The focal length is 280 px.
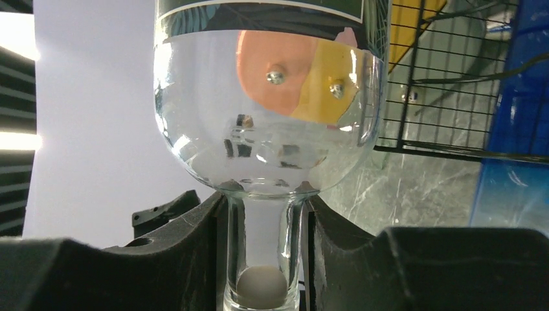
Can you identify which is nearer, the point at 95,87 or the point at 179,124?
the point at 179,124

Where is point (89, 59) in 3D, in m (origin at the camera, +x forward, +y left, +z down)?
(0.838, 0.575, -0.284)

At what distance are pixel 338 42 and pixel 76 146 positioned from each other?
995mm

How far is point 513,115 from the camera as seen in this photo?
175mm

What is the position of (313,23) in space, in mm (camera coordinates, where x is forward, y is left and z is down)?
(78, -10, -37)

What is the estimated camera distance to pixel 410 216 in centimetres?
38.3

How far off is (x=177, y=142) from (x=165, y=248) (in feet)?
0.137

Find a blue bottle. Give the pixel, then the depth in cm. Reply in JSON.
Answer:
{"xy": [511, 129], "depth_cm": 17.7}

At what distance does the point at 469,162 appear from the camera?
290 mm

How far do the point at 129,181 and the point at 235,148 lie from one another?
0.906m

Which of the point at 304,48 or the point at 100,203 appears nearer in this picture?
the point at 304,48

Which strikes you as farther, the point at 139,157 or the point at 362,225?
the point at 139,157

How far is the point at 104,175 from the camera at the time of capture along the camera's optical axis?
2.816ft

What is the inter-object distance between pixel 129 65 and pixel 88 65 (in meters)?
0.118

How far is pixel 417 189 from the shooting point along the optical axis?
373 mm

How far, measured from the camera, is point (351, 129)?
0.091 m

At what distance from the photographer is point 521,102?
17.4cm

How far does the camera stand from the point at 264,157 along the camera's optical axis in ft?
0.287
